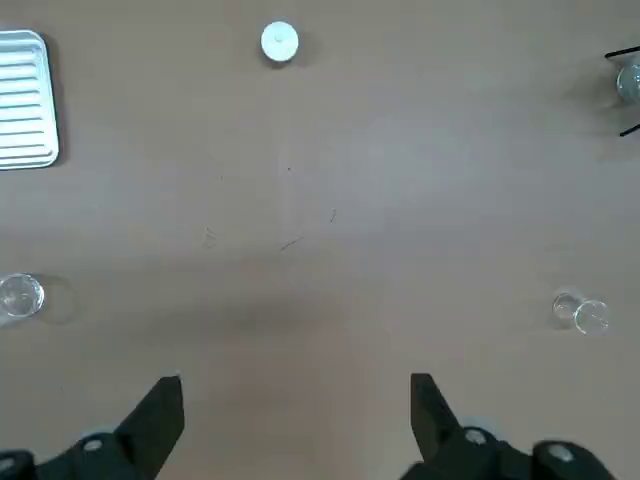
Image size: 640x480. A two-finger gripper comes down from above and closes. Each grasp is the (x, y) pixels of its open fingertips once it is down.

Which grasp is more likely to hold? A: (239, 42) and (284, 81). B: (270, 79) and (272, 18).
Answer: B

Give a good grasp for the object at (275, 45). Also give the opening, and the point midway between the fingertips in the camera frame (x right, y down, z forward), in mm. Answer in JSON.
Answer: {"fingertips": [[258, 56], [305, 41]], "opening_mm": 71, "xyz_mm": [-57, -280, 559]}

